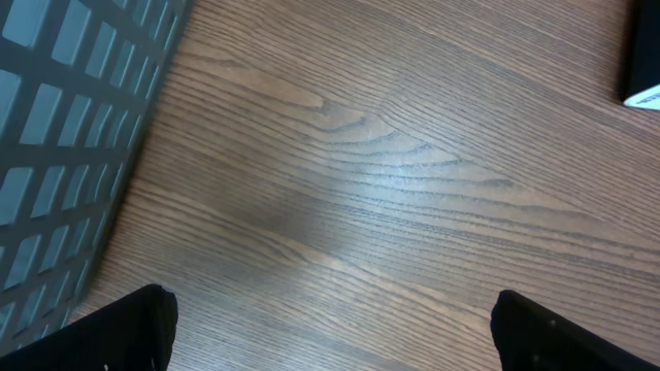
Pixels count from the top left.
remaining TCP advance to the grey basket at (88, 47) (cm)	9
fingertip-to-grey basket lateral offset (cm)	11 left
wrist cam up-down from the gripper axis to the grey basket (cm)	6 up
